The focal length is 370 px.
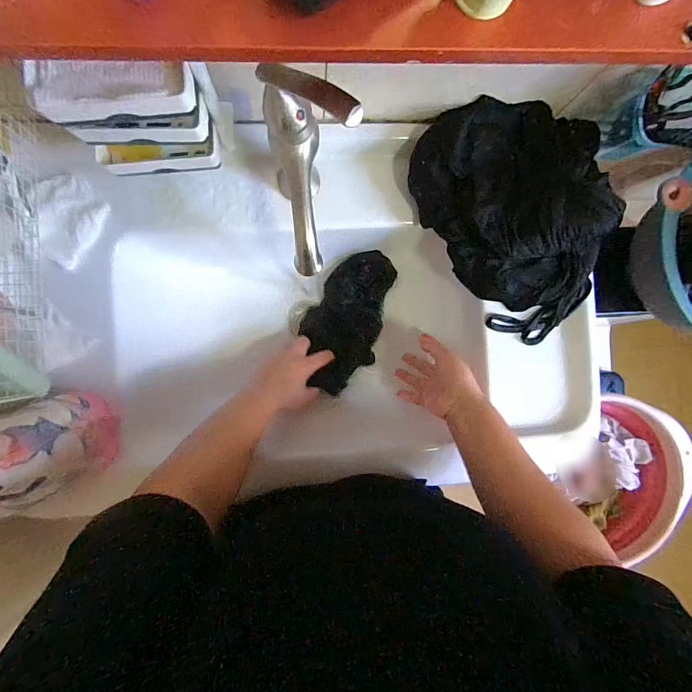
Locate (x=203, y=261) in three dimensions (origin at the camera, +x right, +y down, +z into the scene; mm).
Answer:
(-212, -126, 551)

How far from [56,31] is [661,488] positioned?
1.15m

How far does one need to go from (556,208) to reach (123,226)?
525 mm

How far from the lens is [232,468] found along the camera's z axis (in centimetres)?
39.0

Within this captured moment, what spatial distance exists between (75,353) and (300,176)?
1.140ft

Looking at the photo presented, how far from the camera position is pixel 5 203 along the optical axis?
1.146 feet

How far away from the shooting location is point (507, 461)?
41.9 cm

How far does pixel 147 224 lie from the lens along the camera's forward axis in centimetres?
47.8

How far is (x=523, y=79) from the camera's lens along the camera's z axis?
422mm

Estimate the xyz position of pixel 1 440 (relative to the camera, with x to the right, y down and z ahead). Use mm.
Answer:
(-251, 69, 268)

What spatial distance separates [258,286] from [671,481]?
3.088 ft

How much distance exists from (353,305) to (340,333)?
0.161ft

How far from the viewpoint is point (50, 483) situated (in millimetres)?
345

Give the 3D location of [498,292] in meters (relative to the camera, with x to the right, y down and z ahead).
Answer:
(0.200, -0.071, 0.495)

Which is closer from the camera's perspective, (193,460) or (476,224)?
(193,460)

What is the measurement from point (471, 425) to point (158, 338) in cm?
43.1

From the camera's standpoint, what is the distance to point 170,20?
0.656 feet

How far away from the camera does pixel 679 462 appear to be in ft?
2.61

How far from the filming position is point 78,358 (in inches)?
17.81

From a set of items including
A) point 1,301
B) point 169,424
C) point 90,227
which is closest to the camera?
point 1,301

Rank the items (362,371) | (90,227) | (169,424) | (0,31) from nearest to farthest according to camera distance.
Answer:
(0,31), (90,227), (169,424), (362,371)
